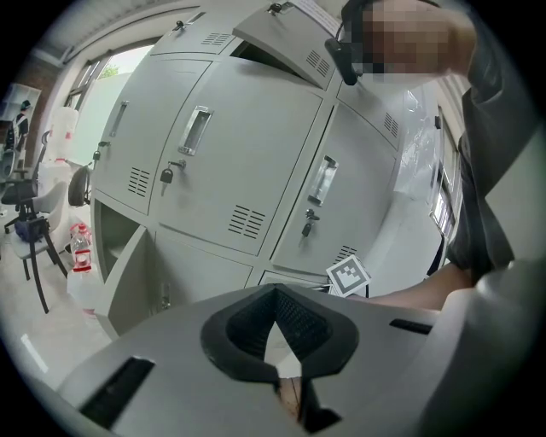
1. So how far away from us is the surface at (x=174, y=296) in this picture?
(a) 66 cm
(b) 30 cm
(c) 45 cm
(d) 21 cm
b
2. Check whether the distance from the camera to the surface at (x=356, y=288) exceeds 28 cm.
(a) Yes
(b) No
b
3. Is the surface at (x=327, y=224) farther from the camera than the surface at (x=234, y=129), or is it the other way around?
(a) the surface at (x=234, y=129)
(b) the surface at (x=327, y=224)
b
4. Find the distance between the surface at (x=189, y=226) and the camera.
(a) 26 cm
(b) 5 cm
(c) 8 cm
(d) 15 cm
a
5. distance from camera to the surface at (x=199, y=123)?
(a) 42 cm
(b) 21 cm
b
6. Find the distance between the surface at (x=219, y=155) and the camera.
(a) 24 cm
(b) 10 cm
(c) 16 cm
a
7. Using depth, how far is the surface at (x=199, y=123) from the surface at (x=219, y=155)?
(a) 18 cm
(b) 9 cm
b
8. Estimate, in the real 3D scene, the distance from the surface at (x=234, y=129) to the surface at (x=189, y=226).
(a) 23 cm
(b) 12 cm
a
